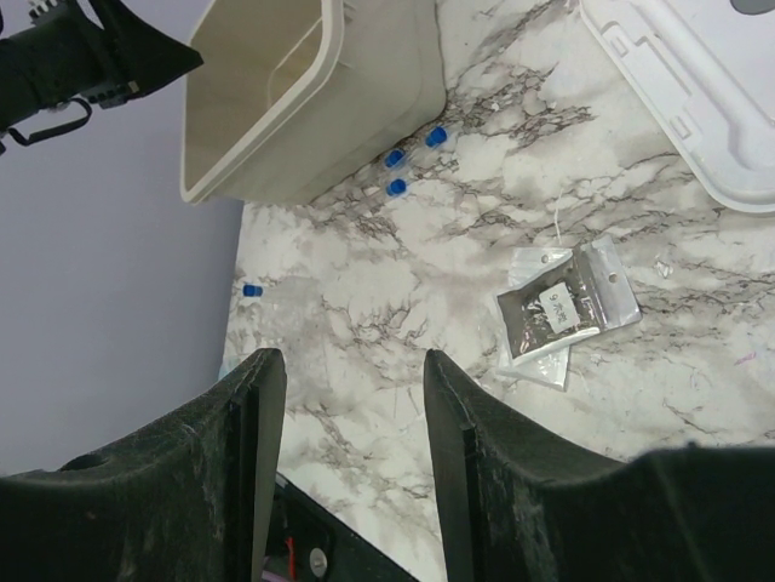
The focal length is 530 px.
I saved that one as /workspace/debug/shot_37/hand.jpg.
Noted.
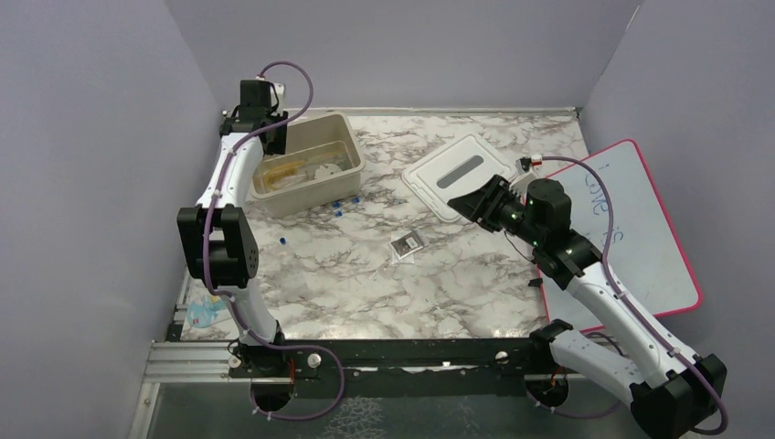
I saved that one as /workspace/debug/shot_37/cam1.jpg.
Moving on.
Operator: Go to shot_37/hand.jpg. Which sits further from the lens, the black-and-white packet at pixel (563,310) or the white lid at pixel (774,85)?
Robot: The black-and-white packet.
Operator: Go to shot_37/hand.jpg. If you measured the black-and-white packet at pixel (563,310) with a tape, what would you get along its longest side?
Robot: 9.0 cm.
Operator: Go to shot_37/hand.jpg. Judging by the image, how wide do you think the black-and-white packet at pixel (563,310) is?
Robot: 5.7 cm.
